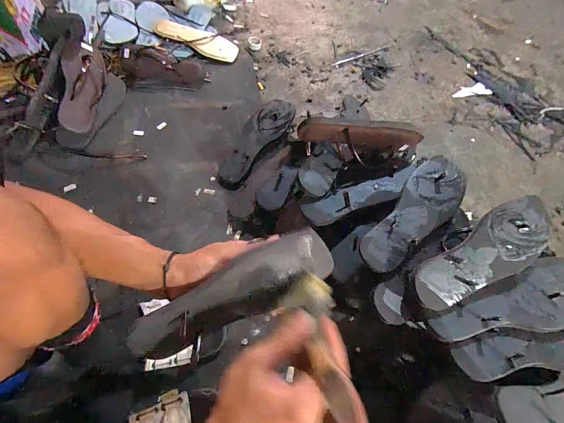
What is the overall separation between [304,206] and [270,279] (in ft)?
0.663

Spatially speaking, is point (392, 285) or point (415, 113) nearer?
point (392, 285)

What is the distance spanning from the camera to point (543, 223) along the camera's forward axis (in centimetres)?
41.0

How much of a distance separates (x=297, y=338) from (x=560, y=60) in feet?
4.412

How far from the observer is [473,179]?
686mm

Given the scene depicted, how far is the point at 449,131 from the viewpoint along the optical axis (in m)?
0.772

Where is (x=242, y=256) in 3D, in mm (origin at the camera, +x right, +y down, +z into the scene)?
(-42, 47, 295)

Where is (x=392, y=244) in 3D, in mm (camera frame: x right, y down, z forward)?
(165, 49, 418)

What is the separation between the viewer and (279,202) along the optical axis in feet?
1.909

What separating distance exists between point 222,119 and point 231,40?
1.167 feet

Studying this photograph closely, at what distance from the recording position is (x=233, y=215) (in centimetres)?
60.5

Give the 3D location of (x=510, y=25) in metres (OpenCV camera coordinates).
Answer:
(0.843, -0.686, 1.037)

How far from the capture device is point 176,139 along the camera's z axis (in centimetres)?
69.3

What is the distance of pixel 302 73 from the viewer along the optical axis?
2.793 feet

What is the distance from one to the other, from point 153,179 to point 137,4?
70.2 centimetres

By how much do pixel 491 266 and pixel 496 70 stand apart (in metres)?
0.875

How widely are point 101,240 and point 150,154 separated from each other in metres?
0.415

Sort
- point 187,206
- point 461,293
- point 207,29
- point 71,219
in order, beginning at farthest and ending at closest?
point 207,29, point 187,206, point 461,293, point 71,219

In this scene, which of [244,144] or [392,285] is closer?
[392,285]

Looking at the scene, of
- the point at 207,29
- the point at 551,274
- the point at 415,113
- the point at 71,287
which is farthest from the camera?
the point at 207,29

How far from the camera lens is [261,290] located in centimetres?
30.7

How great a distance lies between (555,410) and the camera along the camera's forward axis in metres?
0.338

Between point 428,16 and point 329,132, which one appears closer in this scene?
point 329,132
